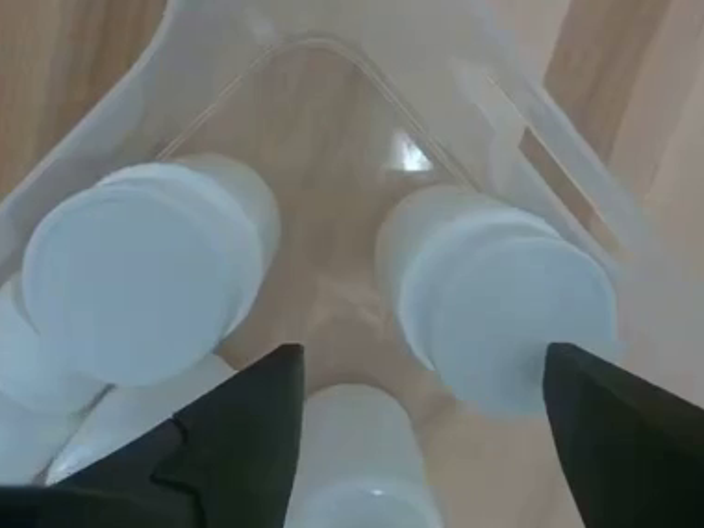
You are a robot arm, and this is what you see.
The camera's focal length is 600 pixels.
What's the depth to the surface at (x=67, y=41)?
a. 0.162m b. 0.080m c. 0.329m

a

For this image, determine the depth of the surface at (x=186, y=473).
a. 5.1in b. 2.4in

b

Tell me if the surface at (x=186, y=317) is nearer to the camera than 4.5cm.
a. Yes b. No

b

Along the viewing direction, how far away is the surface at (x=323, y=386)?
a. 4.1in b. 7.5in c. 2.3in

b

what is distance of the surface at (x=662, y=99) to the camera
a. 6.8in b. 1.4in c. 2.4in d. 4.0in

a

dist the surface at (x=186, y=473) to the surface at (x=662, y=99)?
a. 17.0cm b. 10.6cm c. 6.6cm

a

